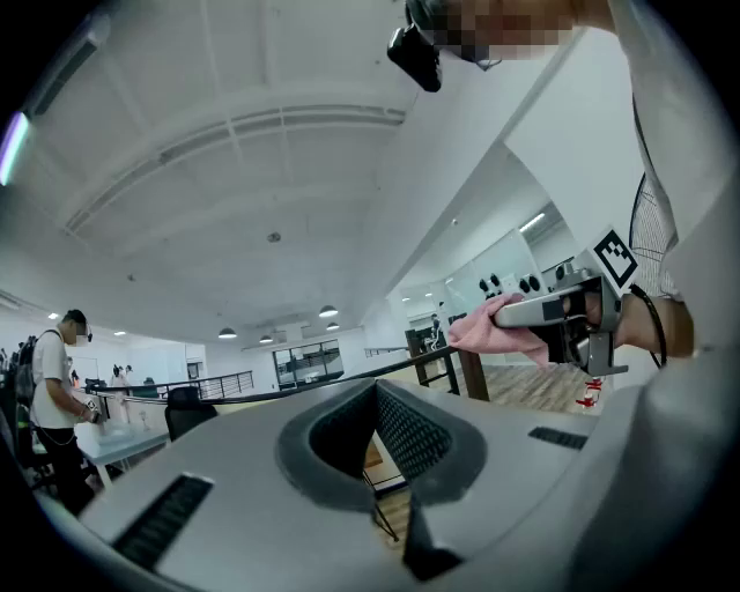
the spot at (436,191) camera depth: 153 centimeters
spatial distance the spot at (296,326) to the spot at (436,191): 649 centimeters
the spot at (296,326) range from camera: 642 centimeters
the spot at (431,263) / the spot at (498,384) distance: 308 centimeters
